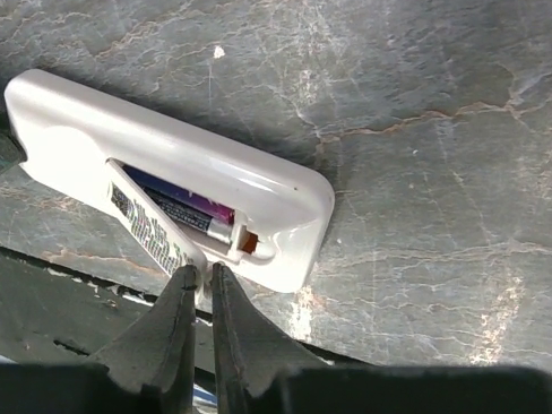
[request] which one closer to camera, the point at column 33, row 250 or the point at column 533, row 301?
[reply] The point at column 533, row 301.
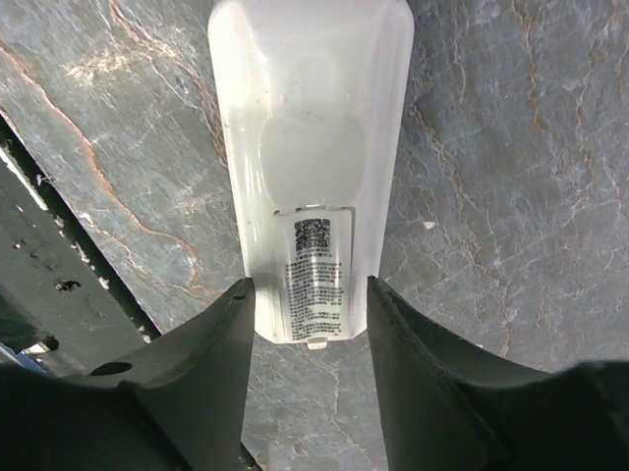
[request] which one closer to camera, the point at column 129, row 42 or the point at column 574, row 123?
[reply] The point at column 129, row 42.
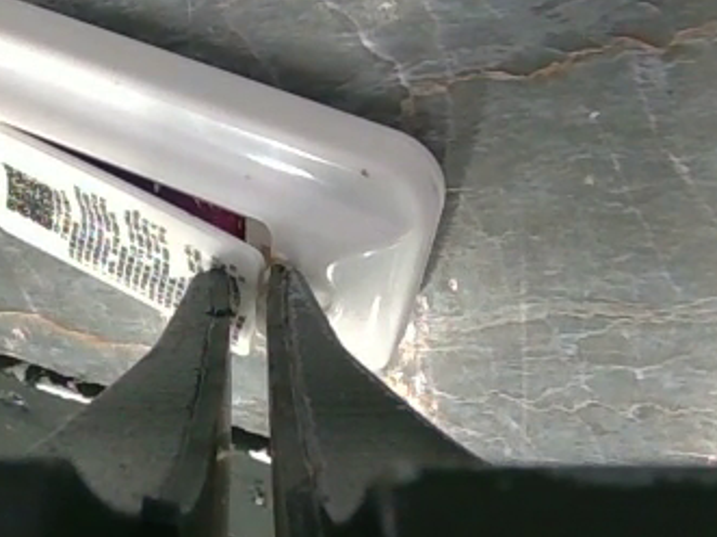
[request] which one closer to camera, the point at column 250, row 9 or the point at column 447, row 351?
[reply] The point at column 250, row 9.
